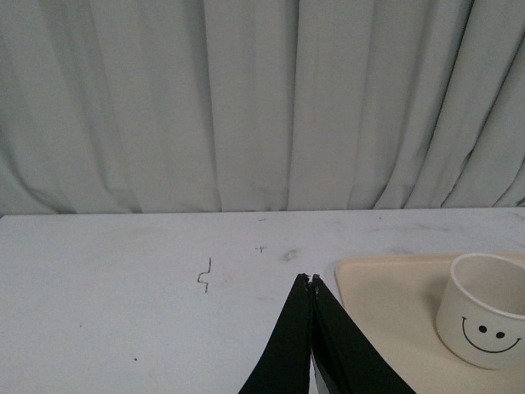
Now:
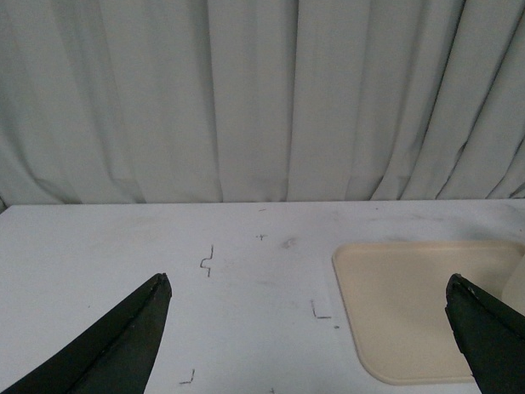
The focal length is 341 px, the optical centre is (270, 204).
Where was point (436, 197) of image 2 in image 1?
[441, 206]
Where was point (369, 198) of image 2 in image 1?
[372, 207]
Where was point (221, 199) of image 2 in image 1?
[220, 208]
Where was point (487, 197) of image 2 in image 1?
[493, 205]
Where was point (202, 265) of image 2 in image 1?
[199, 280]
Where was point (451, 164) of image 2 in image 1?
[457, 172]
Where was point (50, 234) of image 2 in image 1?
[42, 246]
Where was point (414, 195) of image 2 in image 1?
[419, 203]
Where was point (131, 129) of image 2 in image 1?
[125, 138]
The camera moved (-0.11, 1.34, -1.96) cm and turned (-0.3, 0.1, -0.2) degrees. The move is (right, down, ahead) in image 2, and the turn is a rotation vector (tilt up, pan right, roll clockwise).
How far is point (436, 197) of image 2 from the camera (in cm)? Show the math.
Same point in image 1: (441, 206)
Lens distortion: small
Corrected for the turn = (441, 206) rotated by (0.3, -0.1, 0.2) degrees = (440, 205)
Shift in y = 205 - 197 = 8 px, too small to triangulate
Depth ≈ 64.6 cm
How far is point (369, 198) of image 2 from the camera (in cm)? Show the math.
Same point in image 1: (372, 207)
Lens distortion: small
Corrected for the turn = (372, 207) rotated by (0.3, -0.1, 0.2) degrees = (371, 206)
Shift in y = 206 - 198 = 8 px, too small to triangulate
Depth ≈ 64.4 cm
